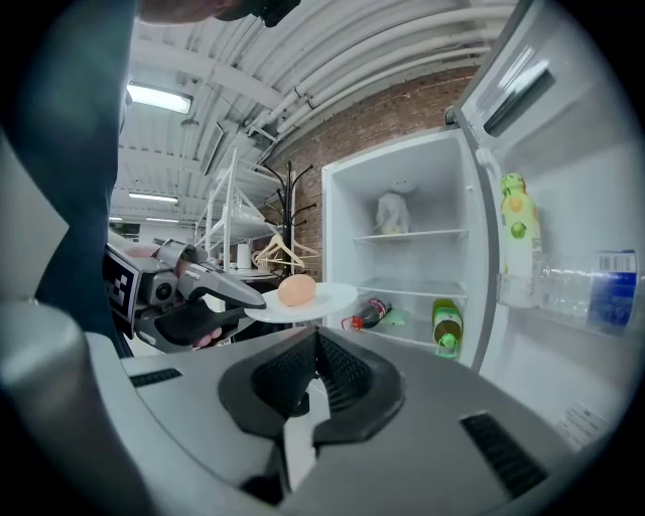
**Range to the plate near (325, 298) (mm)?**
194 mm

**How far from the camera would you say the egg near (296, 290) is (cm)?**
18.8 cm

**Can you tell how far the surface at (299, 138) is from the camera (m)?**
1.508 m

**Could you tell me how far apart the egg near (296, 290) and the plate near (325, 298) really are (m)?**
0.038 m

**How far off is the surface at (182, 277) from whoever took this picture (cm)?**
14.0 cm

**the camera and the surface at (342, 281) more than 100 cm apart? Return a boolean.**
false

